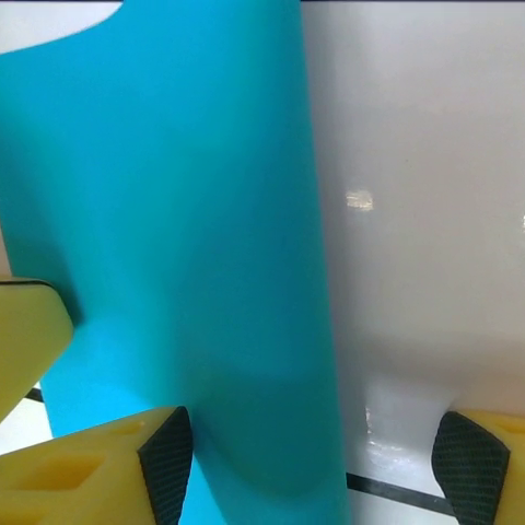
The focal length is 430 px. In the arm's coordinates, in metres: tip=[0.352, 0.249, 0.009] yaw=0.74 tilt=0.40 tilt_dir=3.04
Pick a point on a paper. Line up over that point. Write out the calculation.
Paper: pixel (181, 241)
Spot straight below the gripper: (320, 426)
Gap right in the image ≈ -0.025 m
Gap up in the image ≈ 0.041 m
Image right, in the arm's axes = (cos(yaw), sin(yaw)) = (cos(0.74), sin(0.74)) = (0.738, 0.674)
Image up, in the arm's axes = (-sin(yaw), cos(yaw)) = (-0.674, 0.738)
Move = gap right × image right + gap up × image up = -0.025 × (0.738, 0.674) + 0.041 × (-0.674, 0.738) = (-0.046, 0.013) m
Target = tip + move = (0.352, 0.249) + (-0.046, 0.013) = (0.306, 0.262) m
Distance to move = √((-0.046)² + 0.013²) = 0.048 m
Already lined up (within 0.02 m)? 0.048 ≥ 0.02, so no
